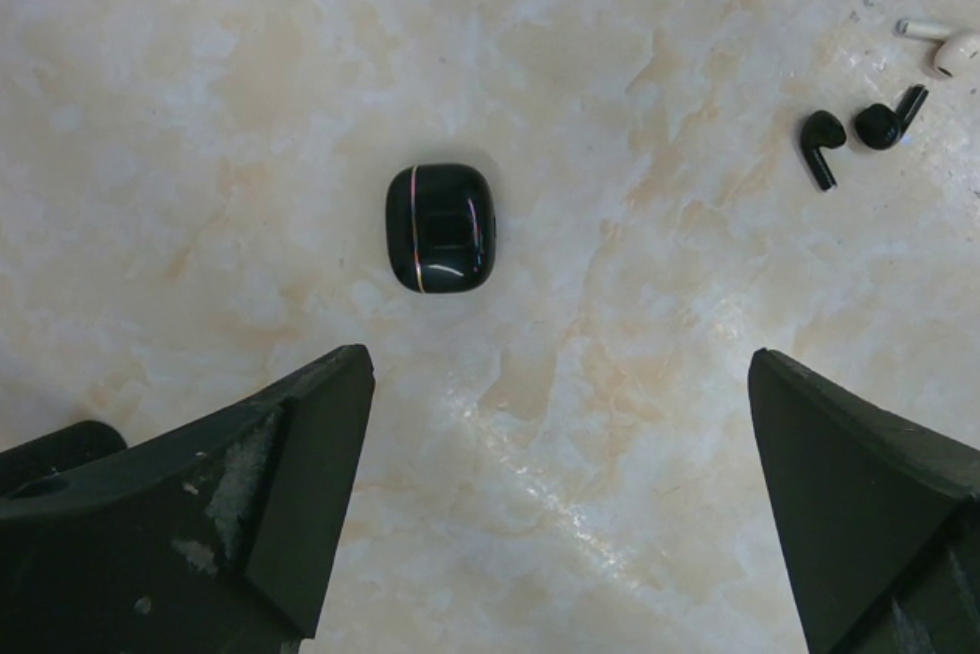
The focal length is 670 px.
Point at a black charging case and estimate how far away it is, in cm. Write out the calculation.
Pixel: (440, 199)
Opposite edges: (440, 163), (440, 292)
Apparent span = 292 - 163 = 129 px
Physical span ≈ 5.2 cm
Distance from the camera = focal length × physical span / apparent span = 670 × 5.2 / 129 = 27.0 cm
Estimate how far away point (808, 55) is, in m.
0.267
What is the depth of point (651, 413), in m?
0.291
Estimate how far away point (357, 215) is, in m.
0.297
